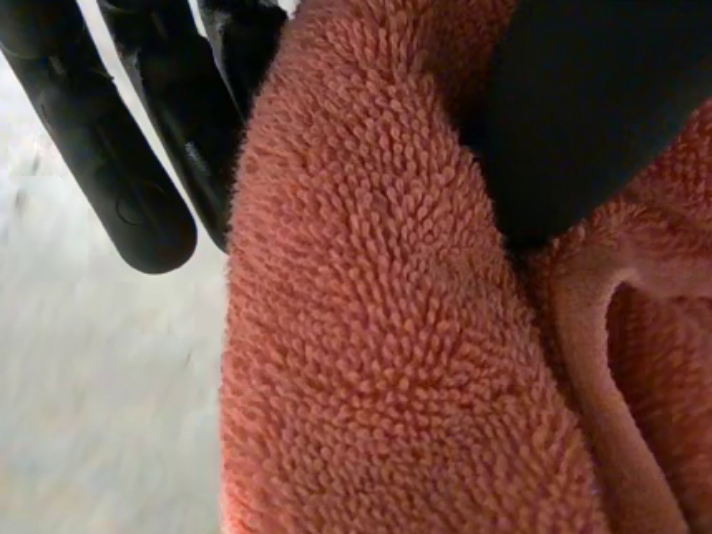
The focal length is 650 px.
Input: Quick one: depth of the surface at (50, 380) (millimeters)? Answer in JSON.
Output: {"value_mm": 555}
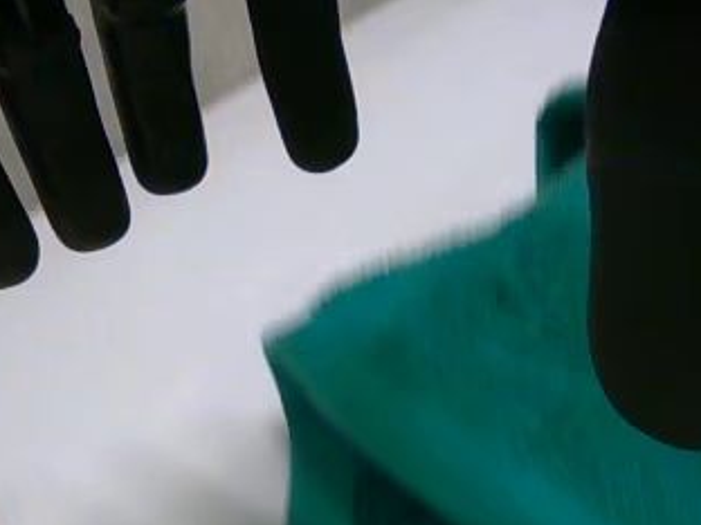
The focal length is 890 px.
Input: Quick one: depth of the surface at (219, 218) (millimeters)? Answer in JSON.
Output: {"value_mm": 447}
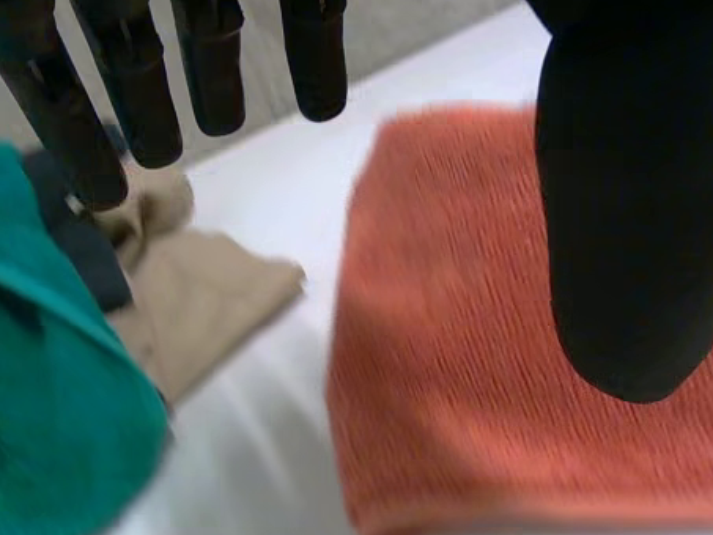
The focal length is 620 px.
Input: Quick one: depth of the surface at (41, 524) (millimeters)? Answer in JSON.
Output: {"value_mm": 206}
